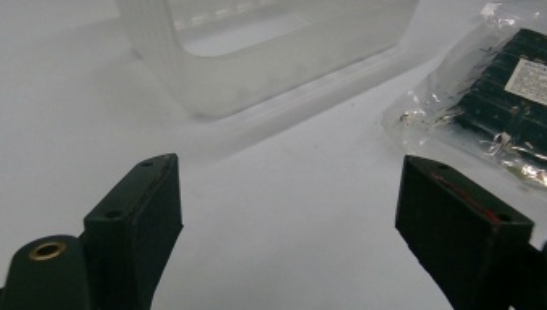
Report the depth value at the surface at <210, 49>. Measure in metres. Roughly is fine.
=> The depth is 0.29 m.
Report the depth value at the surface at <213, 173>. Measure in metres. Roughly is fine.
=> The depth is 0.20 m.
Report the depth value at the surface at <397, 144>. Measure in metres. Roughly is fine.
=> The depth is 0.23 m.
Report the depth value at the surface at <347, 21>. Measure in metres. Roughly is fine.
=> The depth is 0.25 m.
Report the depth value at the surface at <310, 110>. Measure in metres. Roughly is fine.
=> The depth is 0.25 m.
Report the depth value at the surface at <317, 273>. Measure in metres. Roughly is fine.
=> The depth is 0.17 m.
